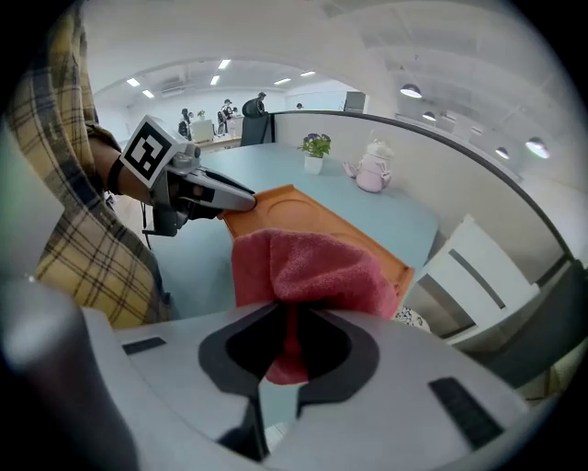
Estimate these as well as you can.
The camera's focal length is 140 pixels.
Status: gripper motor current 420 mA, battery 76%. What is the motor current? The gripper motor current is 420 mA.
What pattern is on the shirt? The shirt has a yellow and dark plaid pattern.
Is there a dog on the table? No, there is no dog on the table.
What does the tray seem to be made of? Wood or wood-like material
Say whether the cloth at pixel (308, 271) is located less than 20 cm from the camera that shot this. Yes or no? yes
